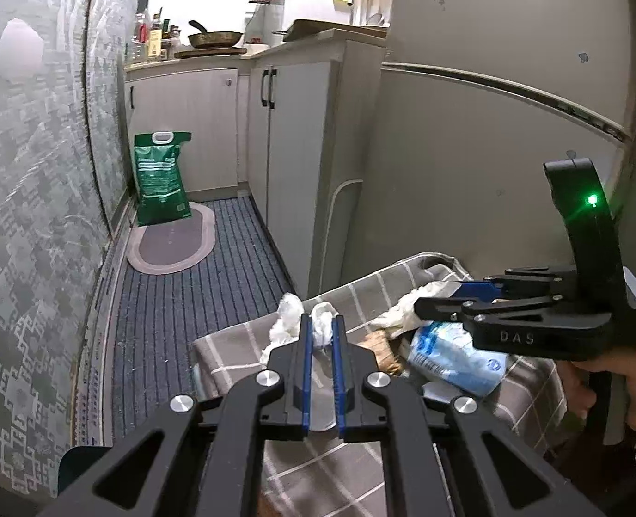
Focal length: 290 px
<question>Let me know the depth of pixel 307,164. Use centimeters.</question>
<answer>~60.2cm</answer>
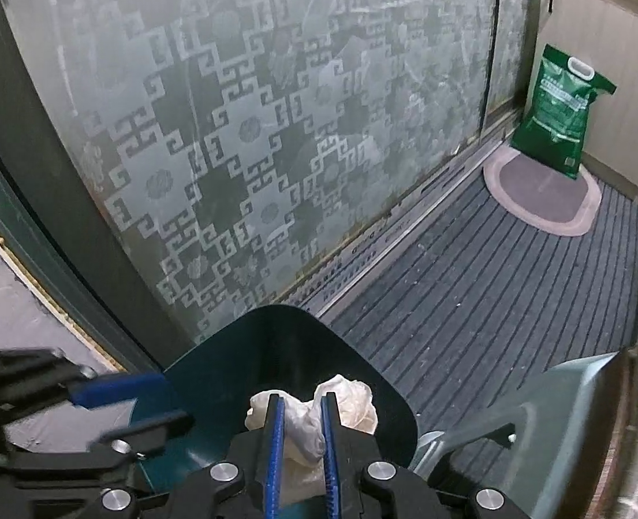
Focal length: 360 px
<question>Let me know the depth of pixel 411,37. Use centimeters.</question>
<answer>~45.7cm</answer>
